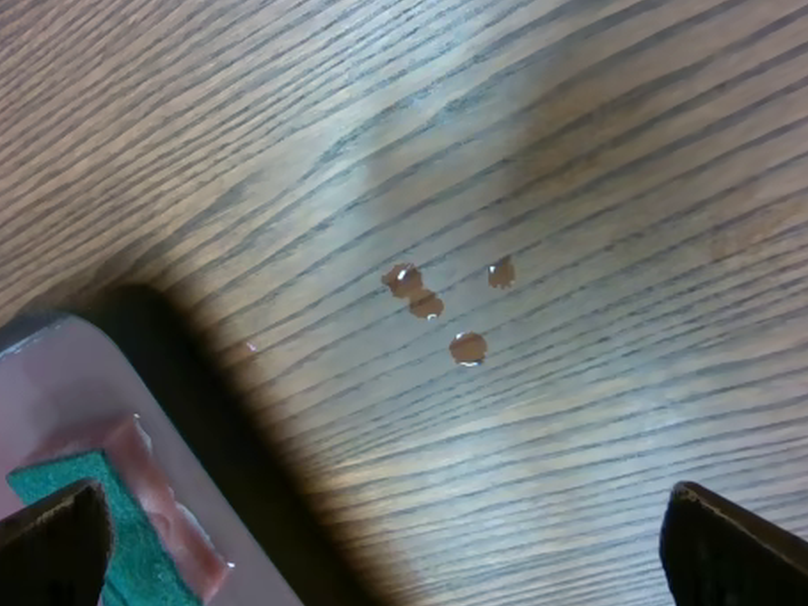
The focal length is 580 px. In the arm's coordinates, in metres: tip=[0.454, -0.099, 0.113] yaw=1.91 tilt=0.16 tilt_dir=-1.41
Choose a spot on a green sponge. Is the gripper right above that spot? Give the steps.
Green sponge: at (146, 594)
Where the gripper would land: (439, 270)
Error right in the image ≈ -0.119 m
Error up in the image ≈ -0.149 m
Image right, in the arm's axes = (cos(yaw), sin(yaw)) = (cos(1.91), sin(1.91)) = (-0.333, 0.943)
Image up, in the arm's axes = (-sin(yaw), cos(yaw)) = (-0.943, -0.333)
Move = error right × image right + error up × image up = -0.119 × (-0.333, 0.943) + (-0.149) × (-0.943, -0.333) = (0.180, -0.063) m
New position = tip + move = (0.454, -0.099) + (0.180, -0.063) = (0.634, -0.162) m
Length of the move = √(0.180² + (-0.063)²) = 0.191 m
Lined up (within 0.02 m)? 0.191 ≥ 0.02, so no
